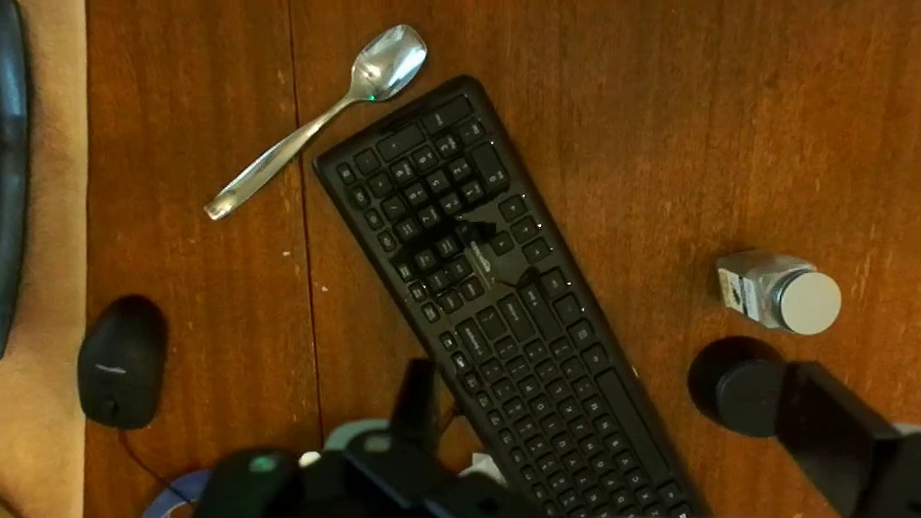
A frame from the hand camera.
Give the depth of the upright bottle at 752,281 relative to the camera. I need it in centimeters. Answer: 44.8
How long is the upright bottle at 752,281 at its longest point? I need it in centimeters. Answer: 9.3
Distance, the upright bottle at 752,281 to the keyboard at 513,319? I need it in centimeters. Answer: 17.5
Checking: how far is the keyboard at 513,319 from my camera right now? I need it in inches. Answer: 19.5
